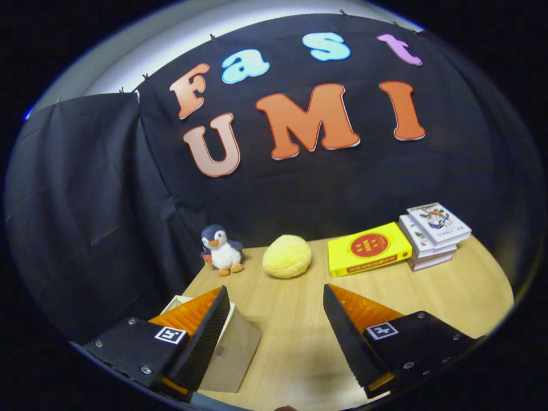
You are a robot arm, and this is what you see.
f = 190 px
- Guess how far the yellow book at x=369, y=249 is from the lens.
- 518 millimetres.
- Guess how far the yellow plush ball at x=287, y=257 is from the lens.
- 549 millimetres.
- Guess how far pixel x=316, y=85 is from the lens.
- 571 millimetres.
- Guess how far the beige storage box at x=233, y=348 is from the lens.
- 240 millimetres.
